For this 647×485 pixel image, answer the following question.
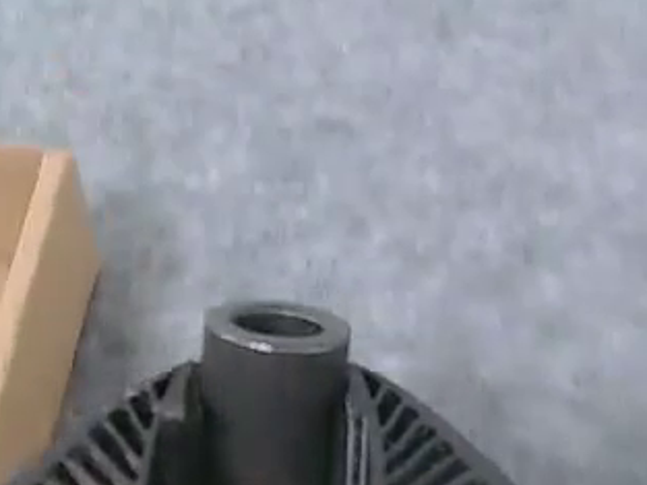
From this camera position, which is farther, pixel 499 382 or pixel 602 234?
pixel 602 234

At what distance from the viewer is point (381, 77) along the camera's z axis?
11.46 inches

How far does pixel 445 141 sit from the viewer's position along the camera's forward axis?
27.1 cm

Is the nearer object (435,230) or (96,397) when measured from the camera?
(96,397)

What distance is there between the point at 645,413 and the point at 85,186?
15.8cm

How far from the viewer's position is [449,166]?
0.868ft

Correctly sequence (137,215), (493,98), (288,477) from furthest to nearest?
1. (493,98)
2. (137,215)
3. (288,477)

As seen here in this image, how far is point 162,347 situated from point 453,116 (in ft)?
0.37

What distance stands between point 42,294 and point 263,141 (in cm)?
9.8

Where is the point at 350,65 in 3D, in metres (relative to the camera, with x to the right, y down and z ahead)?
(0.009, -0.057, 0.296)

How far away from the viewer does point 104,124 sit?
280 mm

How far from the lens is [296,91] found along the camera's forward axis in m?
0.29

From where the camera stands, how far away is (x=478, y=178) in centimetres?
26.1

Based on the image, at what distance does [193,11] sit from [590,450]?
0.20 m

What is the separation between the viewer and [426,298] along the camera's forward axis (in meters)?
0.23

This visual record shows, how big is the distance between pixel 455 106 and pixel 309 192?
5.7cm

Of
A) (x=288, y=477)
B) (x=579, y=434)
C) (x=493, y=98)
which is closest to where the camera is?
(x=288, y=477)

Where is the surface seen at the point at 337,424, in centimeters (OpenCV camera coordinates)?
(0.2, 2.1, 10.9)

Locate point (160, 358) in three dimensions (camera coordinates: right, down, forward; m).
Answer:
(-0.039, 0.028, 0.224)

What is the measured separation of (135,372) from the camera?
0.725ft

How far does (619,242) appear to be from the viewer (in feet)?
0.80

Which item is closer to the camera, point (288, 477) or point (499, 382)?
point (288, 477)

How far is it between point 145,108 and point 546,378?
145mm
